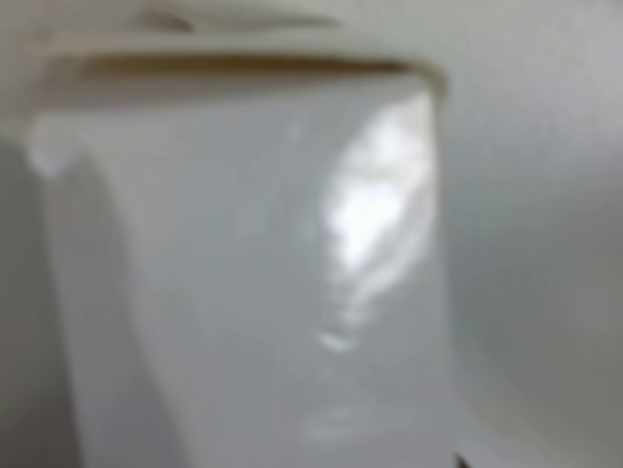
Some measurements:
The distance between the lens and the surface at (20, 205) is 5.3 inches.
The distance between the lens and the surface at (37, 370) is 5.5 inches.
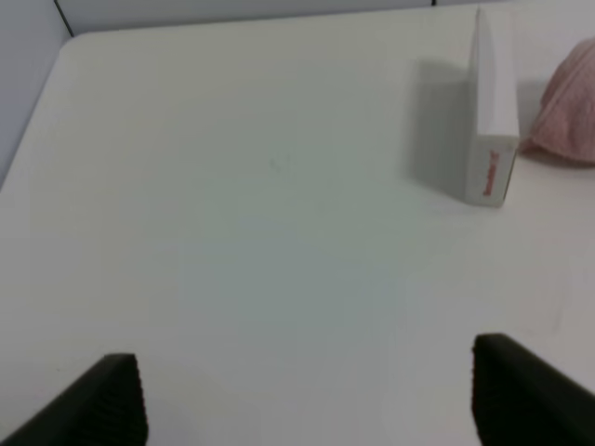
The distance between the lens and the surface at (485, 68) is 16.8 inches.
The distance between the lens and the surface at (74, 38) is 23.7 inches.
